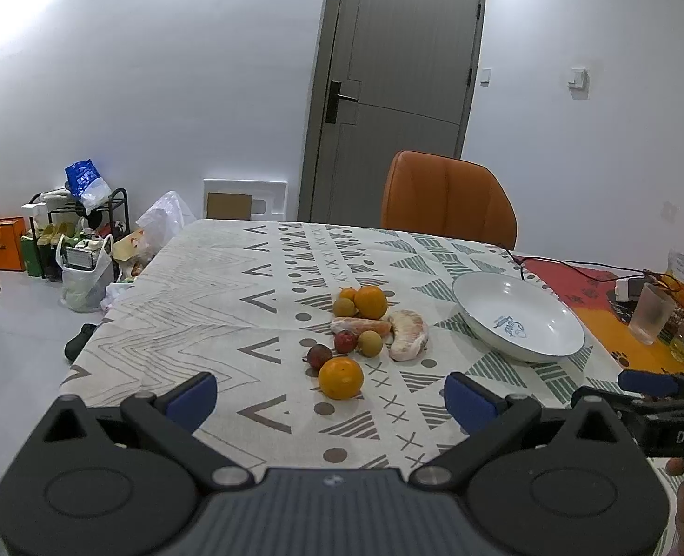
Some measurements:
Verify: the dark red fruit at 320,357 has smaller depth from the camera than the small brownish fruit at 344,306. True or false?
True.

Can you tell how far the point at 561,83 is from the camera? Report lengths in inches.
40.4

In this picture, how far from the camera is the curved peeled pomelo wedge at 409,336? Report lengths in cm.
37.8

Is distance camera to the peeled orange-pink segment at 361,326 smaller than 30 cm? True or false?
False.

